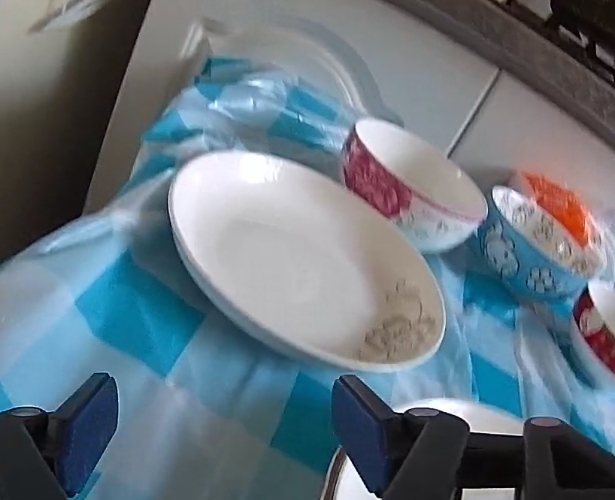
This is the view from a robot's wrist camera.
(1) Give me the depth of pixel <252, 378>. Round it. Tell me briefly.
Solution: The distance from the camera to pixel <252, 378> is 25 cm.
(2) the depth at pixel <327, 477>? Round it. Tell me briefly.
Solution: The range from the camera to pixel <327, 477> is 22 cm.
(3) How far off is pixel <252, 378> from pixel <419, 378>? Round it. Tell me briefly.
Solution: As the crow flies, pixel <419, 378> to pixel <252, 378> is 11 cm.
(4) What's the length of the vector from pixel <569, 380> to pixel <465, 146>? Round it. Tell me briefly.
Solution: The actual distance between pixel <569, 380> and pixel <465, 146> is close to 30 cm.
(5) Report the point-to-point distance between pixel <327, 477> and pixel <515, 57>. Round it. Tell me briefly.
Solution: The distance from pixel <327, 477> to pixel <515, 57> is 48 cm.
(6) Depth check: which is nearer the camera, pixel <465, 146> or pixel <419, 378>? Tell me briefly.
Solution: Of pixel <465, 146> and pixel <419, 378>, the lower depth value goes to pixel <419, 378>.
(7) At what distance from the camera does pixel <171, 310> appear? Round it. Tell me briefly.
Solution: Pixel <171, 310> is at a depth of 26 cm.
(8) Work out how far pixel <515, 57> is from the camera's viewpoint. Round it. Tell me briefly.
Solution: Looking through the camera, pixel <515, 57> is about 53 cm away.
